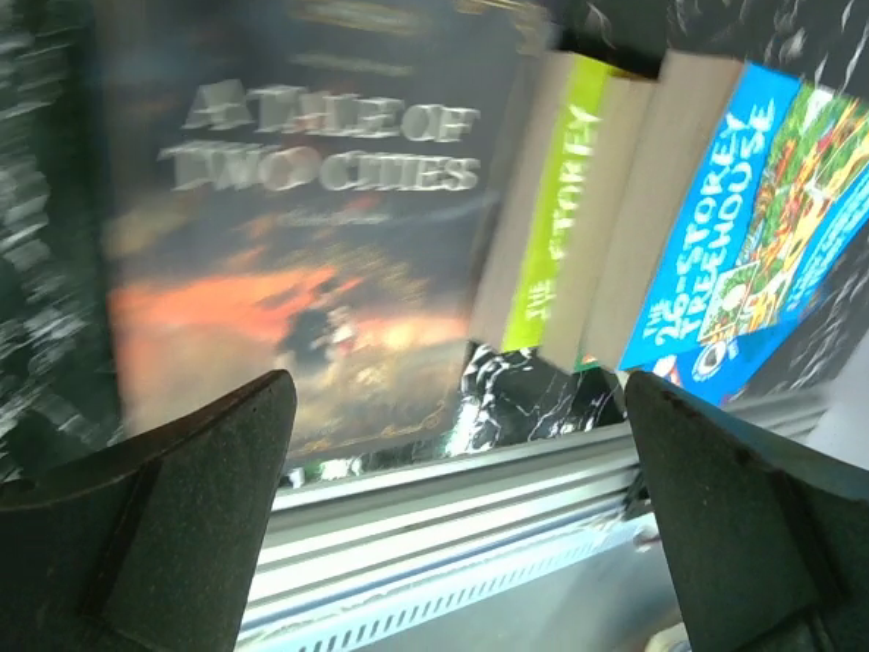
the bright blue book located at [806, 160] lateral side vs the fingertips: right
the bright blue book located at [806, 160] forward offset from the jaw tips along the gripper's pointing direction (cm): 13.9
